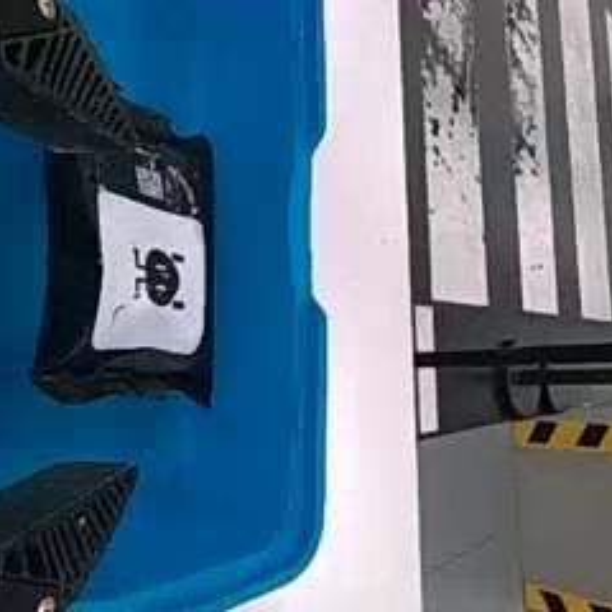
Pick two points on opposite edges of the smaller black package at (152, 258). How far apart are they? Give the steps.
Real span ≈ 7.3 cm
Opposite edges: (50, 255), (211, 260)
Span in pixels = √((211 - 50)² + (260 - 255)²) = 161 px
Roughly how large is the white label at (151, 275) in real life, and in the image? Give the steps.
Real span ≈ 6.0 cm
Opposite edges: (147, 348), (155, 210)
Span in pixels = √((155 - 147)² + (348 - 210)²) = 138 px
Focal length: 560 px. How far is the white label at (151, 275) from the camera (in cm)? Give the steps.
Distance from the camera = focal length × real span / span in pixels = 560 × 6.0 / 138 = 24.3 cm
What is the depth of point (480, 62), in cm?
233.8
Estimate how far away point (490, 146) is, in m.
2.33
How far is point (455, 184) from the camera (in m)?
2.08
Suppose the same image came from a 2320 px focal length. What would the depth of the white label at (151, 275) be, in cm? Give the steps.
Distance from the camera = focal length × real span / span in pixels = 2320 × 6.0 / 138 = 100.9 cm
